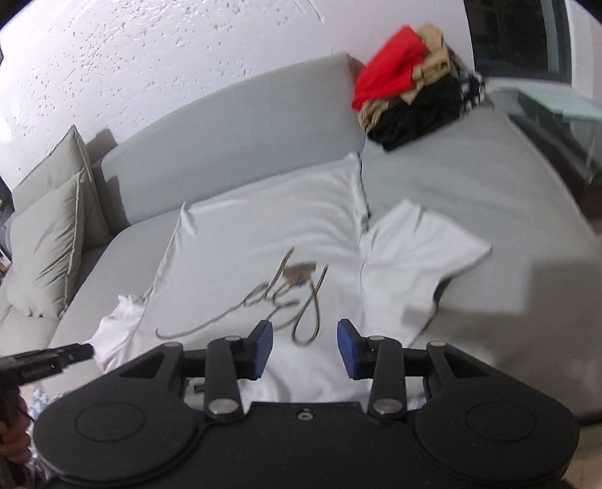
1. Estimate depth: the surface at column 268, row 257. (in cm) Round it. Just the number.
42
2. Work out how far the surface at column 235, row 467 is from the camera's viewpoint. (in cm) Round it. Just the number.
4
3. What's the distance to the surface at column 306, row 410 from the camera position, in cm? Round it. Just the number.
6
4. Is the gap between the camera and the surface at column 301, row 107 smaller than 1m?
yes
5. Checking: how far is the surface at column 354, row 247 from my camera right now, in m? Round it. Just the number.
0.39
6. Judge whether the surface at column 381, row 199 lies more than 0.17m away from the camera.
yes
